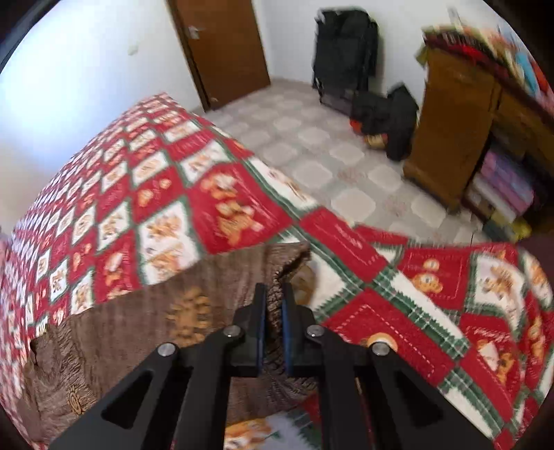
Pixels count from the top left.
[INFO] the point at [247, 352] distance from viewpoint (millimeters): 71
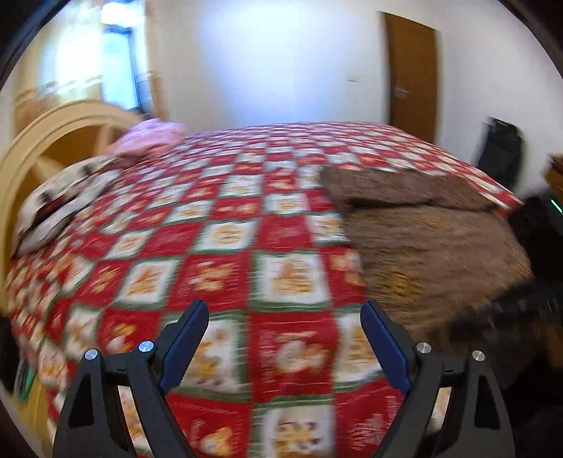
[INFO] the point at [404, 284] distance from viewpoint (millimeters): 203
